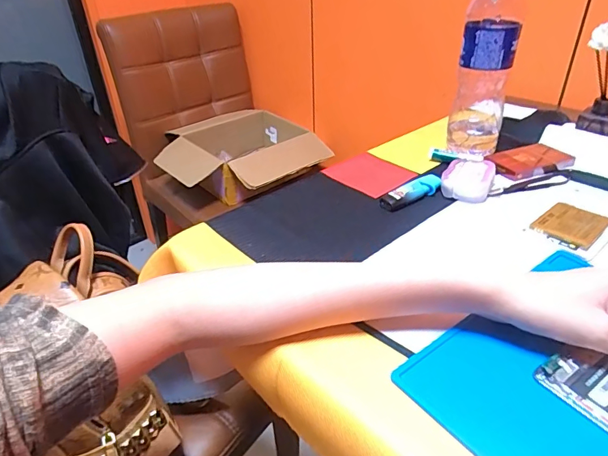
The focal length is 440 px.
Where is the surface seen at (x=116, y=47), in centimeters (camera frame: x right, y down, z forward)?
(-47.8, -46.1, 112.0)

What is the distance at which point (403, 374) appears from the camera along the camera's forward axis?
0.302m

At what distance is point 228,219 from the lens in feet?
1.555

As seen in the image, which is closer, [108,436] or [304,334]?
[304,334]

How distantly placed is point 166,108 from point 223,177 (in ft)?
1.079

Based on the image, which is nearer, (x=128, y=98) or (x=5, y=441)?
(x=5, y=441)

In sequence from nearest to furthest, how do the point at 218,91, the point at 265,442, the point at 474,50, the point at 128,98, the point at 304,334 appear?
the point at 304,334 → the point at 474,50 → the point at 265,442 → the point at 128,98 → the point at 218,91

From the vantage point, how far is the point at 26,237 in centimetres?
65.6

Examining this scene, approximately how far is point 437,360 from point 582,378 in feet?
0.300

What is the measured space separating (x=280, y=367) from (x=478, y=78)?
0.419 metres

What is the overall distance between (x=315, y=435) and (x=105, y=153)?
0.731m

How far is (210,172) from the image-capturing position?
1017 mm

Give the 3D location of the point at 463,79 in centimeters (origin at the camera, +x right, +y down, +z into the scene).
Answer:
(20.0, -18.6, 55.2)

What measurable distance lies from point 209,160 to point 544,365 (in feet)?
2.814

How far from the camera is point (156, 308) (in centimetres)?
31.2

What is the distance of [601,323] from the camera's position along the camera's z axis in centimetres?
28.5

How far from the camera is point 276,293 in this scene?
319 mm

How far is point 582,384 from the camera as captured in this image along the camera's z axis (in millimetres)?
286

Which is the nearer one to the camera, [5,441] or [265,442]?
[5,441]

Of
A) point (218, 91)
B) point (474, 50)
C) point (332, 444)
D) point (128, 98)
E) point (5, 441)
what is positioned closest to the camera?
point (5, 441)

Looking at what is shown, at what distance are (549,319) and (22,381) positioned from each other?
314mm

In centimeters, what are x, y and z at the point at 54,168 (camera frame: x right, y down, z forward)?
(-39.8, -9.5, 70.0)

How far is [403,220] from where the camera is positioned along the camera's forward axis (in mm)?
472
